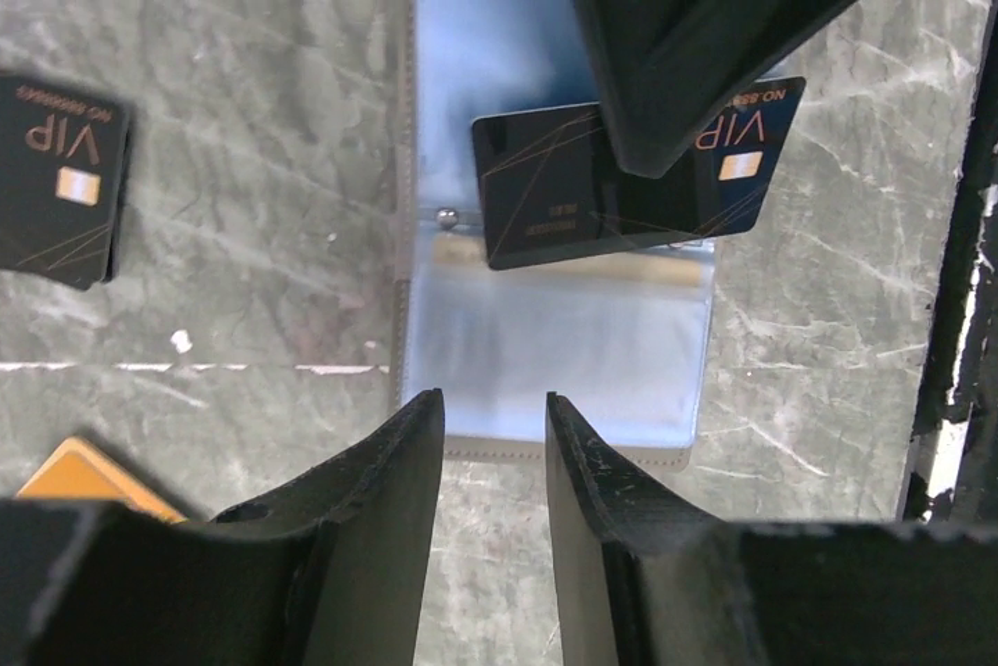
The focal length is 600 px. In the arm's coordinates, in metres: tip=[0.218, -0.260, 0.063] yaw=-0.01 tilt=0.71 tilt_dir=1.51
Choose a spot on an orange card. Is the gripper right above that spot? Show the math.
Orange card: at (76, 475)
Where the gripper would land: (494, 360)
Gap right in the picture: about -0.137 m
Gap up in the picture: about -0.036 m
Picture right, in the arm's axes = (cos(yaw), sin(yaw)) = (cos(-0.01), sin(-0.01)) = (1.000, -0.010)
Picture up, in the arm's axes = (-sin(yaw), cos(yaw)) = (0.010, 1.000)
Move = gap right * picture right + gap up * picture up = -0.137 * (1.000, -0.010) + (-0.036) * (0.010, 1.000) = (-0.137, -0.035) m
Target = tip + move = (0.218, -0.260) + (-0.137, -0.035) = (0.081, -0.295) m
Length of the move = sqrt((-0.137)^2 + (-0.035)^2) = 0.141 m
Lined up (within 0.02 m)? 0.141 >= 0.02, so no
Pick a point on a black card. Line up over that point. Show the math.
Black card: at (28, 135)
Where the gripper would land: (494, 360)
Gap right in the picture: about -0.135 m
Gap up in the picture: about 0.070 m
Picture right, in the arm's axes = (cos(yaw), sin(yaw)) = (cos(-0.01), sin(-0.01)) = (1.000, -0.010)
Picture up, in the arm's axes = (-sin(yaw), cos(yaw)) = (0.010, 1.000)
Move = gap right * picture right + gap up * picture up = -0.135 * (1.000, -0.010) + 0.070 * (0.010, 1.000) = (-0.134, 0.071) m
Target = tip + move = (0.218, -0.260) + (-0.134, 0.071) = (0.084, -0.189) m
Length of the move = sqrt((-0.134)^2 + 0.071^2) = 0.152 m
Already lined up (within 0.02 m)? 0.152 >= 0.02, so no
